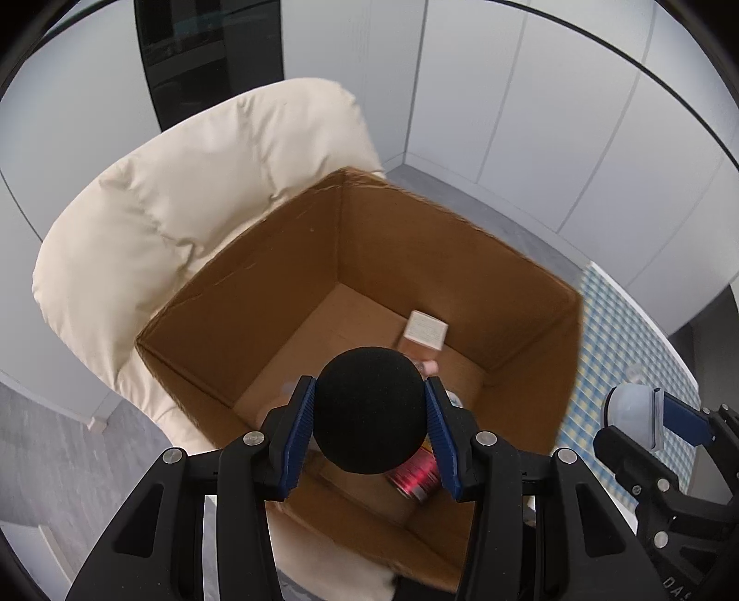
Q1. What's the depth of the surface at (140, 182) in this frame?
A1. That's 211 mm.

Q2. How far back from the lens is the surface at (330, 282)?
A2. Its depth is about 435 mm.

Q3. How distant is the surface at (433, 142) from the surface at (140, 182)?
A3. Roughly 1350 mm in a straight line.

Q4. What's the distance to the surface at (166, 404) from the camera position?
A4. The camera is 246 mm from the surface at (166, 404).

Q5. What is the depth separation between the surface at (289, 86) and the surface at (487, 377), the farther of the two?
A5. That's about 109 mm.

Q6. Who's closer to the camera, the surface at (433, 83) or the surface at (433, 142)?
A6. The surface at (433, 83) is in front.

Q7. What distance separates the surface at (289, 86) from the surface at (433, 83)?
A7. roughly 1067 mm

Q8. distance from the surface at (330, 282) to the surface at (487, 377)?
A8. Best guess: 282 mm.

